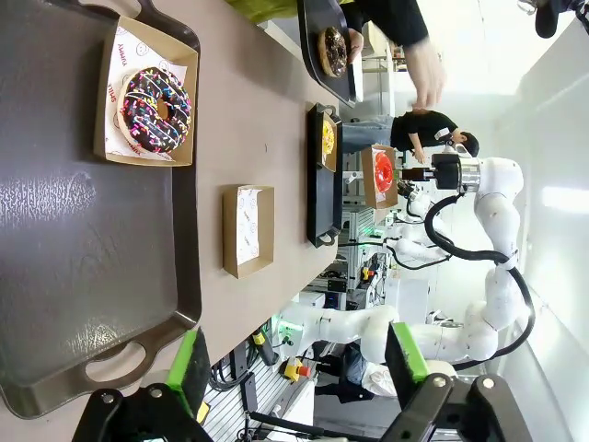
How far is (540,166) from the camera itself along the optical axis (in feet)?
9.497

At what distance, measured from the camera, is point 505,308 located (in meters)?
0.726

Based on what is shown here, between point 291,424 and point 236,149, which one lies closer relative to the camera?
point 236,149

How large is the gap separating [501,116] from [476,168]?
407.6 centimetres

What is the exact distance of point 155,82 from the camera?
11.77 inches

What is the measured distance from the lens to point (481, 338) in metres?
0.790

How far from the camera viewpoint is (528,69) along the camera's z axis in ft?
9.825

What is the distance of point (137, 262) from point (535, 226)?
12.930 feet

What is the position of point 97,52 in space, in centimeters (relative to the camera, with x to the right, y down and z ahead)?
(-19.8, -17.4, 26.3)

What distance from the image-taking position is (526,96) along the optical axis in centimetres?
309.2

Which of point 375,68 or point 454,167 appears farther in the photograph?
point 375,68

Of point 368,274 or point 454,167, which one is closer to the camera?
point 454,167

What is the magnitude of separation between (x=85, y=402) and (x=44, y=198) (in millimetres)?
208

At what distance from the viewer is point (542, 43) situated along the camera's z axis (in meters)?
2.569

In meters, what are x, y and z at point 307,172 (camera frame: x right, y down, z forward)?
(0.036, -0.136, 0.852)

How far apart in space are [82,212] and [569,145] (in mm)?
3416

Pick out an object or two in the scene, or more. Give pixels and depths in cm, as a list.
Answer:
- empty box [247, 231]: 57.9 cm
- beige worktop [259, 110]: 59.0 cm

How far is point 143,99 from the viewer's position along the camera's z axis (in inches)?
11.33
